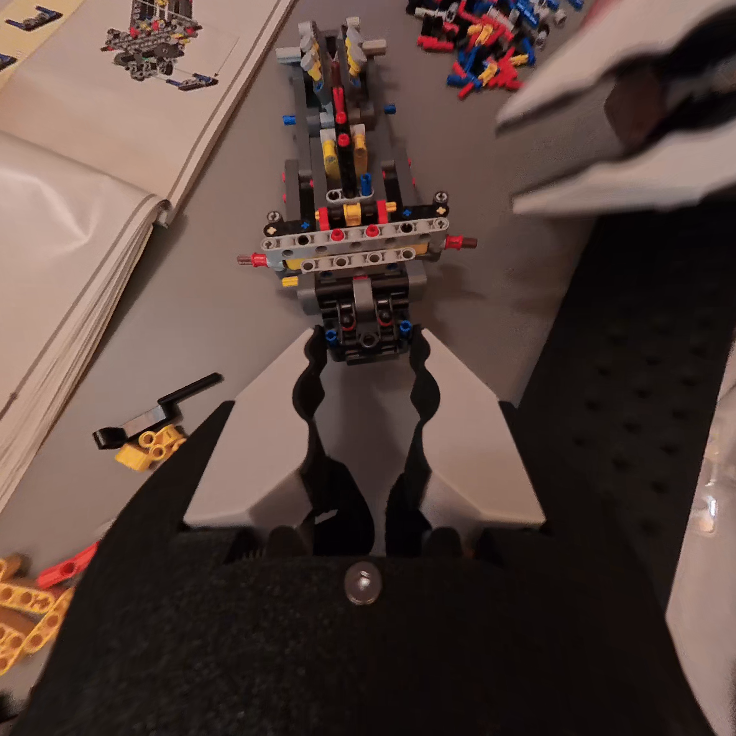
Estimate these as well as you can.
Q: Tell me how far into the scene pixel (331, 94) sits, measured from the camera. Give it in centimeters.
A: Roughly 16.5 centimeters.
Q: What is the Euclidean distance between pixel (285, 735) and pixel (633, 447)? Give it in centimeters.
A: approx 19.6 centimeters
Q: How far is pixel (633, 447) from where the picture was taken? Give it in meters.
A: The depth is 0.163 meters.
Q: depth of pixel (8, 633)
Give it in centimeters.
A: Roughly 12.6 centimeters from the viewpoint.
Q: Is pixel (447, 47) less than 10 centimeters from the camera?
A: No
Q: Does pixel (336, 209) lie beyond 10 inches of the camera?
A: No
